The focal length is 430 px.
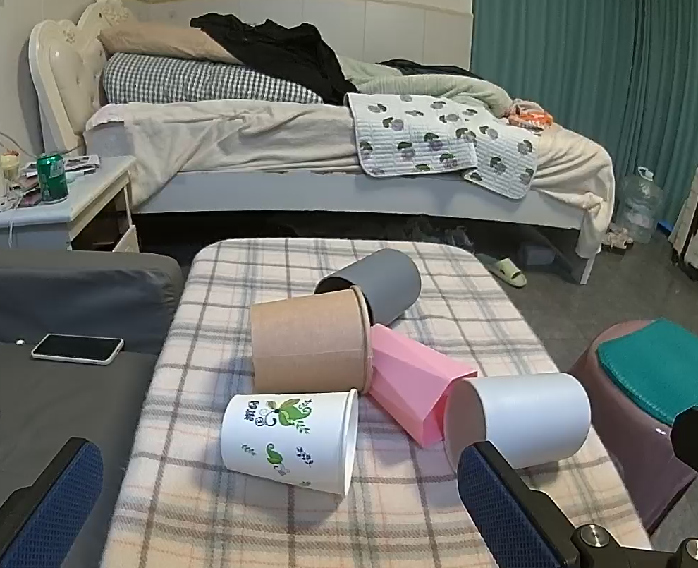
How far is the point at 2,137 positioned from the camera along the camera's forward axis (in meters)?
0.92

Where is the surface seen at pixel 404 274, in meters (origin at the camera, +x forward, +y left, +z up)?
(0.436, -0.056, 0.010)

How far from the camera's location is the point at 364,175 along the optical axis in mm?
1372

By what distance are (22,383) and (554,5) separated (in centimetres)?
362.1

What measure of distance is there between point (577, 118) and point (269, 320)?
3.48 m

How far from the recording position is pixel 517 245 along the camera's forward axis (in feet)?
6.13

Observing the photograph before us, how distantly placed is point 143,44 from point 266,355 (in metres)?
1.58

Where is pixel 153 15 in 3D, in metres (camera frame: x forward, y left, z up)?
(2.154, 1.139, 1.738)

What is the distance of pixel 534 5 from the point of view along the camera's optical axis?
246.6cm

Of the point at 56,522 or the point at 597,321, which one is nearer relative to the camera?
the point at 56,522

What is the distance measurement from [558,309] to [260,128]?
1247 mm

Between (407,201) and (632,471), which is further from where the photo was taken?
(407,201)

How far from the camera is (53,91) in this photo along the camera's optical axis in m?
1.04

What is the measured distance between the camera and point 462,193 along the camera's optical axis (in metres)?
1.45

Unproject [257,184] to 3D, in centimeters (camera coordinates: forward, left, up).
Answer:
(133.3, 28.2, 31.8)

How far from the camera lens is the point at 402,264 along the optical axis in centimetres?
44.2

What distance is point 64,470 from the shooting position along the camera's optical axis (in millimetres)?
74

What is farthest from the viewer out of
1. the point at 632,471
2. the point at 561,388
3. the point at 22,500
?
the point at 632,471

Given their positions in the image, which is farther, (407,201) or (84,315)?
(407,201)

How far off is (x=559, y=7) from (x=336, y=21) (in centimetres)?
171.6

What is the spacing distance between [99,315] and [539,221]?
4.849 ft

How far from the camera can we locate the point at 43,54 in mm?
956

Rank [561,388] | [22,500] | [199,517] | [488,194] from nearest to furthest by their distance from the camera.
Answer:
[22,500] → [199,517] → [561,388] → [488,194]
